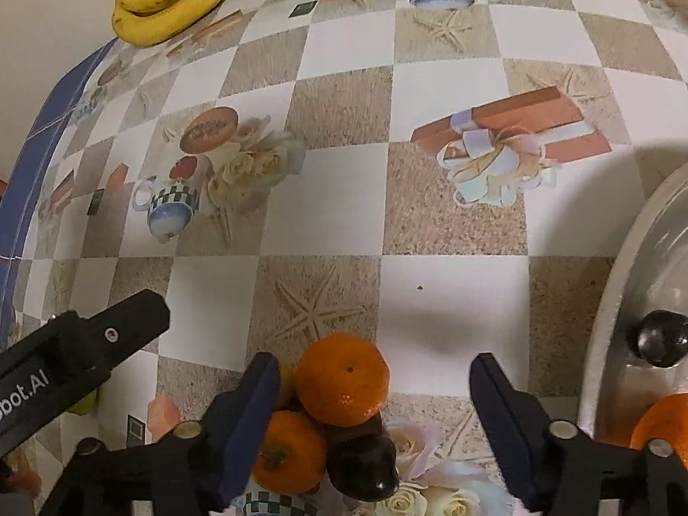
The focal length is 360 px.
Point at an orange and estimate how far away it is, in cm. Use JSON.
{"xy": [342, 375], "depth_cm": 12.9}
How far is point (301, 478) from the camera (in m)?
0.123
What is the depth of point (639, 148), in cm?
14.7
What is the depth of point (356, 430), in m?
0.142
